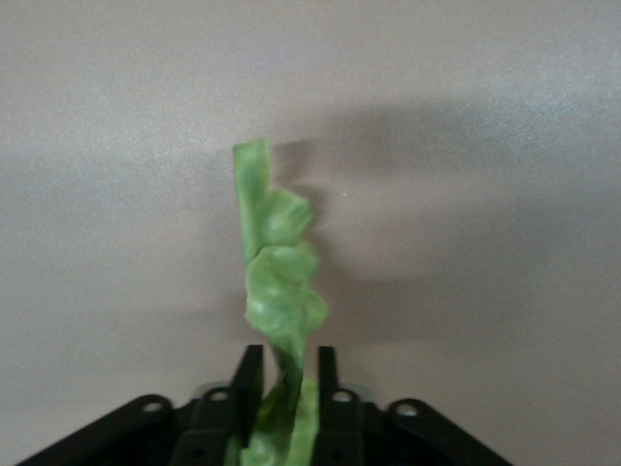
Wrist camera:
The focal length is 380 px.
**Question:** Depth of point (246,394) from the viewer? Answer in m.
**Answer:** Roughly 0.126 m from the viewpoint.

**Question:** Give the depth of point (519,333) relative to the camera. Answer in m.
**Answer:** Around 0.186 m.

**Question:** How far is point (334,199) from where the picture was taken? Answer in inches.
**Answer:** Estimated at 6.8 in.

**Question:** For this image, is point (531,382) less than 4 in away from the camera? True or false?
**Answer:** False

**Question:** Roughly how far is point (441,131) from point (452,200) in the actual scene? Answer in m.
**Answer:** Best guess: 0.031 m.

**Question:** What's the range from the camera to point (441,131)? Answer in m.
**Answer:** Roughly 0.165 m.

